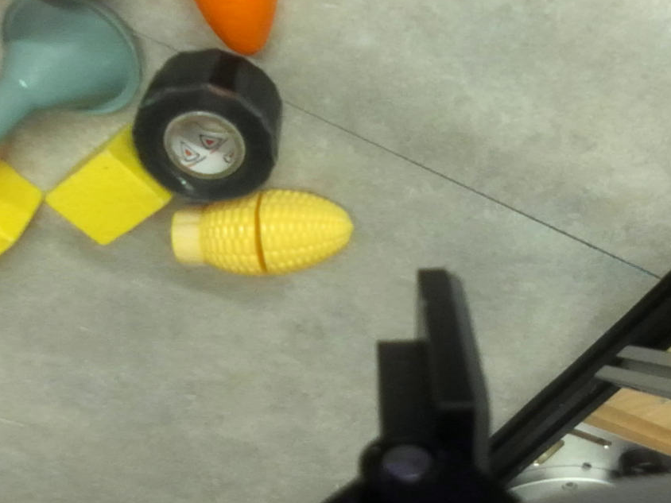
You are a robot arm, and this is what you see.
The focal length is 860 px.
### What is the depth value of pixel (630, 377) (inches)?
15.7 inches or so.

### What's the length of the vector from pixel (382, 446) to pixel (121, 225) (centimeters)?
Around 27.8 centimeters, point to point.

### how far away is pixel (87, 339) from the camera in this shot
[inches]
It's about 18.3 inches away.

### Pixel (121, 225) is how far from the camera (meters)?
About 0.367 meters.

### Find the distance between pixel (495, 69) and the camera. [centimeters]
Looks like 34.2 centimeters.

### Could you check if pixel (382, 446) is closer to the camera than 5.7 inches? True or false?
true

